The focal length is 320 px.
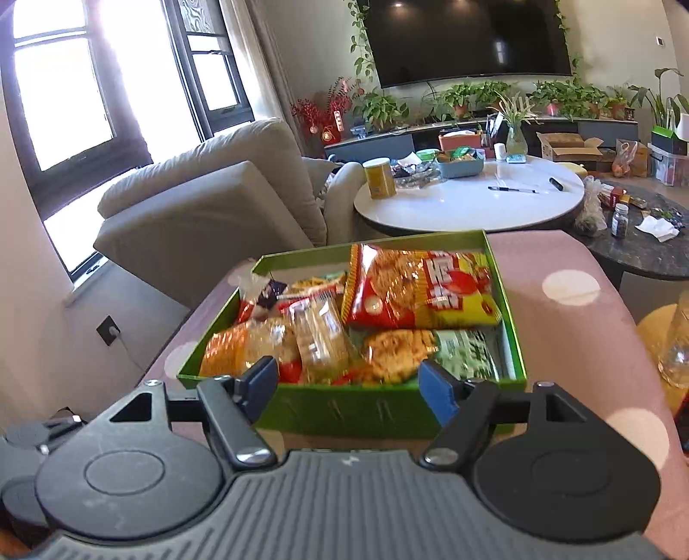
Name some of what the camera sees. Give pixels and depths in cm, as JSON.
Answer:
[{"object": "pink dotted cloth", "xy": [555, 327], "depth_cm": 26.5}, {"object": "green box", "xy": [357, 413], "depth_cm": 21.1}]

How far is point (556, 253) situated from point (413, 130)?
2048 millimetres

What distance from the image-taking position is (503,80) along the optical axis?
1855 millimetres

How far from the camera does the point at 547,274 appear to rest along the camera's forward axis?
0.327 metres

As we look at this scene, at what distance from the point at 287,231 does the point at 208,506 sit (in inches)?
25.51

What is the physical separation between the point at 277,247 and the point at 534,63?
250.1 centimetres

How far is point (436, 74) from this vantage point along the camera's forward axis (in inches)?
77.03

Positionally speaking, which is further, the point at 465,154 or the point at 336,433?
the point at 465,154

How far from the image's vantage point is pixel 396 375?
0.705ft

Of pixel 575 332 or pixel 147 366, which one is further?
pixel 147 366

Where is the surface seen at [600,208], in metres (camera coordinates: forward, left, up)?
(0.661, -0.697, 0.220)

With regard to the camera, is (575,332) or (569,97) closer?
(575,332)

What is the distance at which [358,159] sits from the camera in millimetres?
2272

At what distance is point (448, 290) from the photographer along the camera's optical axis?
0.262 meters

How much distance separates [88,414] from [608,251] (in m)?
1.648

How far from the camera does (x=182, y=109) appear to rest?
149.3 cm

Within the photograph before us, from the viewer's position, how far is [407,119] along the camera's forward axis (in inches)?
85.62

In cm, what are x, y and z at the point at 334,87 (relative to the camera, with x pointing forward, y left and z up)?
(210.3, 11.1, 154.2)
